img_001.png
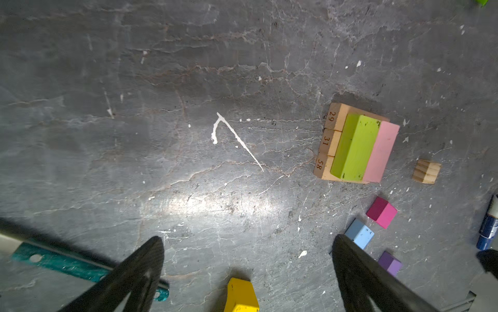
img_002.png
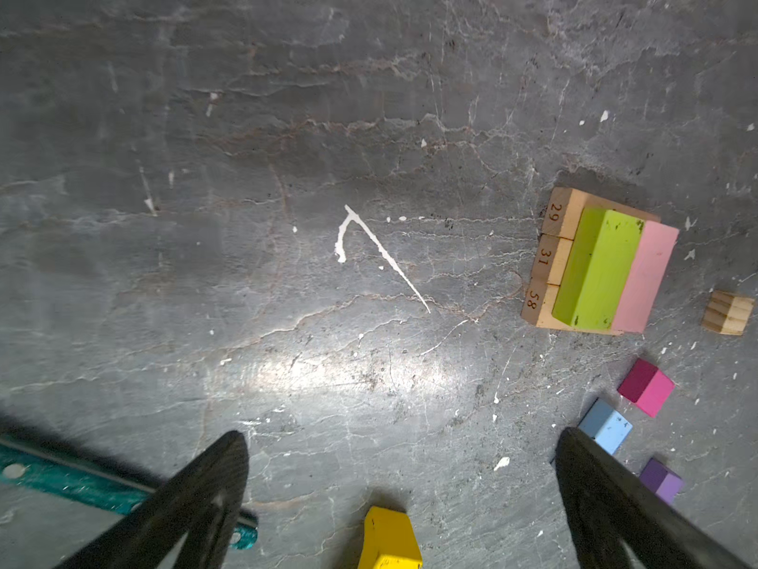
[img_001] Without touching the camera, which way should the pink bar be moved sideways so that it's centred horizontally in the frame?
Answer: left
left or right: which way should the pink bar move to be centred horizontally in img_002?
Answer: left
